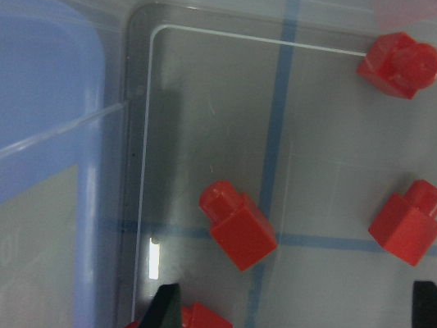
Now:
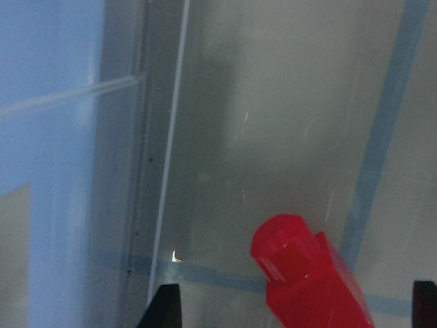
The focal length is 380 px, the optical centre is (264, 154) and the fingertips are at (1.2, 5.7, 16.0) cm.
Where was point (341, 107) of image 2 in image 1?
[248, 114]
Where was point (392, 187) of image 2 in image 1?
[286, 162]
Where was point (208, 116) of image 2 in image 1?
[167, 124]
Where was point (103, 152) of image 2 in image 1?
[103, 152]
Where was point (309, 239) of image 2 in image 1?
[233, 193]
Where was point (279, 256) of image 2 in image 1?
[214, 203]
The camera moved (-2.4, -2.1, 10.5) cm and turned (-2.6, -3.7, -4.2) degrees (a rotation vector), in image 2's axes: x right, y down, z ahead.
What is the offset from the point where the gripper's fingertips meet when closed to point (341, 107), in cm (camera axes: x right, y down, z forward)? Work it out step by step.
In image 1: (248, 114)
Lens distortion: small
Corrected for the turn = (248, 114) rotated by (2.6, 3.7, 4.2) degrees = (276, 96)
Parallax in x = 276 - 341 = -65 px
Pixels from centre = 276 - 264 = 12 px
Depth = (focal length * move right - pixels from centre * move ahead) / parallax = (380 * (-2.4) - 12 * 10.5) / (-65) = (-912 - 126) / (-65) = -1038 / (-65) = 16.0 cm
Right of the camera = (x - centre x) * depth / focal length = (341 - 264) * 16.0 / 380 = 3.2 cm
Down from the camera = (y - centre y) * depth / focal length = (107 - 154) * 16.0 / 380 = -2.0 cm
From the fingertips = (right, down, depth) - fingertips = (3.2, -2.0, 16.0) - (1.2, 5.7, 16.0) = (2.0, -7.7, 0.0) cm
Would the fingertips close on that exact spot? no
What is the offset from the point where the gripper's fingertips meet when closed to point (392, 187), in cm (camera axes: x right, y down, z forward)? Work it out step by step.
In image 1: (286, 162)
Lens distortion: small
Corrected for the turn = (286, 162) rotated by (2.6, 3.7, 4.2) degrees = (311, 147)
Parallax in x = 311 - 392 = -81 px
Pixels from centre = 311 - 264 = 47 px
Depth = (focal length * move right - pixels from centre * move ahead) / parallax = (380 * (-2.4) - 47 * 10.5) / (-81) = (-912 - 493.5) / (-81) = -1405.5 / (-81) = 17.4 cm
Right of the camera = (x - centre x) * depth / focal length = (392 - 264) * 17.4 / 380 = 5.9 cm
Down from the camera = (y - centre y) * depth / focal length = (187 - 154) * 17.4 / 380 = 1.5 cm
From the fingertips = (right, down, depth) - fingertips = (5.9, 1.5, 17.4) - (1.2, 5.7, 16.0) = (4.7, -4.2, 1.4) cm
Would the fingertips close on that exact spot? no
